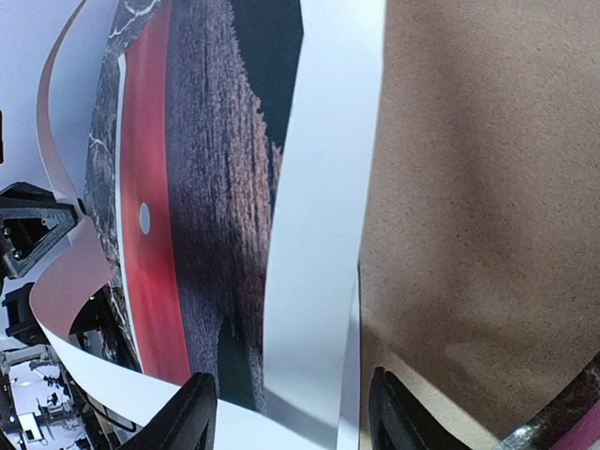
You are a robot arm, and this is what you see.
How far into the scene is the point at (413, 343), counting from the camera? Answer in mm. 102 millimeters.
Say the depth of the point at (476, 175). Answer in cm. 8.4 centimeters.
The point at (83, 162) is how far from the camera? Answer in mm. 495 millimeters.
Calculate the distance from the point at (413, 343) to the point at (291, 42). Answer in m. 0.133 meters.
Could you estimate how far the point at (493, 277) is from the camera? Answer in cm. 8.2 centimeters.
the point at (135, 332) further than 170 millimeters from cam Yes.
